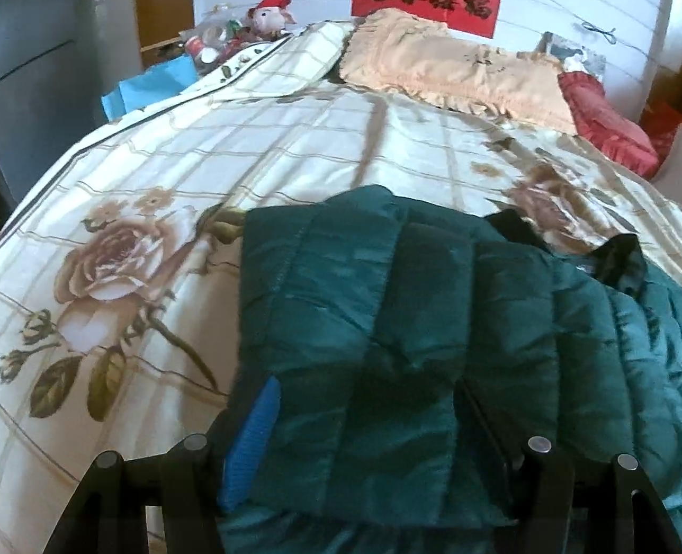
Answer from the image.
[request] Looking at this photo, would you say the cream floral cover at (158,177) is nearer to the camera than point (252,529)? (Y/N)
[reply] N
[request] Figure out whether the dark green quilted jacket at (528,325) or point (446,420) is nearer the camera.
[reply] point (446,420)
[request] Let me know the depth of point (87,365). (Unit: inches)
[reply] roughly 7.2 inches
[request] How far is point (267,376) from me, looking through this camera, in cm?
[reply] roughly 10.6 centimetres
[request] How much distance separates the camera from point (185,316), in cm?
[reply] roughly 21.0 centimetres
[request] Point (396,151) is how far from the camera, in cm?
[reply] roughly 36.9 centimetres
